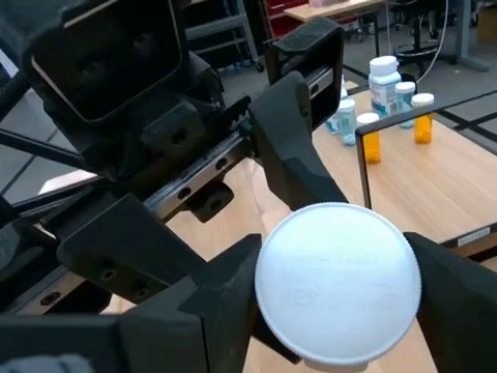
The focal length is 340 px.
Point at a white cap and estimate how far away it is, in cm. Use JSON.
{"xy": [274, 295], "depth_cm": 8.9}
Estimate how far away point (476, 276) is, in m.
0.07
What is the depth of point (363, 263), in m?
0.09
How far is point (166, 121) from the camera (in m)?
0.12
